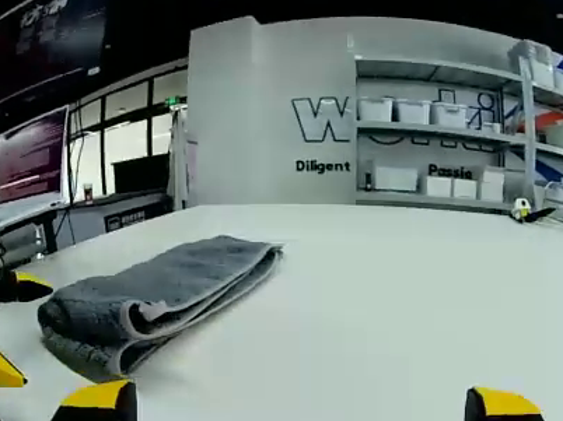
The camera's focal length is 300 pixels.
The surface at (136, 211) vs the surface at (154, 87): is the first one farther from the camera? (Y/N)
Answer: N
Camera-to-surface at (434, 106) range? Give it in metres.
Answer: Around 2.17 meters.
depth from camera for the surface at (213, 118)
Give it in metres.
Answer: Somewhere near 2.91 meters.
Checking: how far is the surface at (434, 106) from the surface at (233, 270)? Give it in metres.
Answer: Around 2.45 meters.
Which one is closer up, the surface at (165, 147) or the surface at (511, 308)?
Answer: Should be the surface at (511, 308).
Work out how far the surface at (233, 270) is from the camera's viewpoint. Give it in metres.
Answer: That's 0.38 meters.
